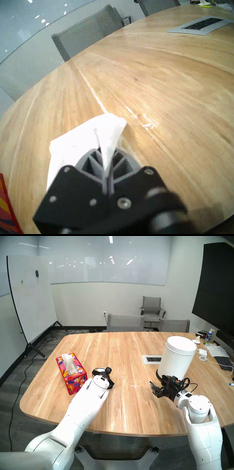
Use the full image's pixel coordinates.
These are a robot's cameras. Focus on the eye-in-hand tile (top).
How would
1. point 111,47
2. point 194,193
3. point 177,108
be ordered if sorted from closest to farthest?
point 194,193
point 177,108
point 111,47

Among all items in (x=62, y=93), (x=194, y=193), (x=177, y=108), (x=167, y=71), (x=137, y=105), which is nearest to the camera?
(x=194, y=193)

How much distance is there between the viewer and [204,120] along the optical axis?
0.101 meters

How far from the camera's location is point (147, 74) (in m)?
0.186

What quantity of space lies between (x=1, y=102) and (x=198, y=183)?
2515 millimetres

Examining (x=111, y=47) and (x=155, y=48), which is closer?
(x=155, y=48)

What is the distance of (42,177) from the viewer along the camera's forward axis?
0.127 m

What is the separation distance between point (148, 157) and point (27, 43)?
8.406 ft

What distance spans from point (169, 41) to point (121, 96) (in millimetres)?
196

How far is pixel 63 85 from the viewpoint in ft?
1.095

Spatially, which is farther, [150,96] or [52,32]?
[52,32]

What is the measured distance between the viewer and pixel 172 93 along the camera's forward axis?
0.453ft

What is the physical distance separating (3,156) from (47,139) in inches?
6.27

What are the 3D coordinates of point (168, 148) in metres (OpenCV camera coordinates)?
(0.045, 0.027, 0.098)

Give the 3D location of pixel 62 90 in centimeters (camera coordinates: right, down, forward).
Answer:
(-15.1, -7.5, 30.4)

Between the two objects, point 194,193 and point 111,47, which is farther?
point 111,47

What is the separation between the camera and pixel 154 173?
2.62 inches

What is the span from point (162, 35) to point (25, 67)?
2481 mm

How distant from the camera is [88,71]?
31.9cm

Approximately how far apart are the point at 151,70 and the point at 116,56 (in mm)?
163

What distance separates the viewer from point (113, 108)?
16.2 cm

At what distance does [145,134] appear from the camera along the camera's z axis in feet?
0.381

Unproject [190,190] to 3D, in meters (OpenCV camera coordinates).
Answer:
(0.052, 0.051, 0.072)
